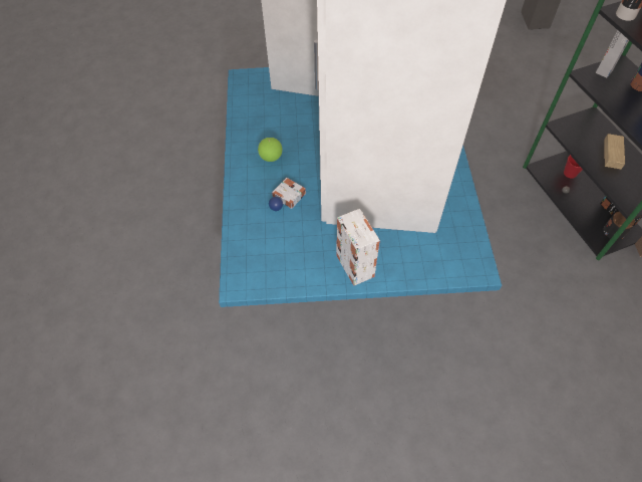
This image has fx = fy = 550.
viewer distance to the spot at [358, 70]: 103 centimeters
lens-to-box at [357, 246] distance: 123 centimeters
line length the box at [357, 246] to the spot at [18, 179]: 196 centimeters
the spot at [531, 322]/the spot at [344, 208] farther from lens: the spot at [531, 322]
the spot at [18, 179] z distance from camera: 248 centimeters
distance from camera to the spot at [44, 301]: 214 centimeters
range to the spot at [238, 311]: 211 centimeters
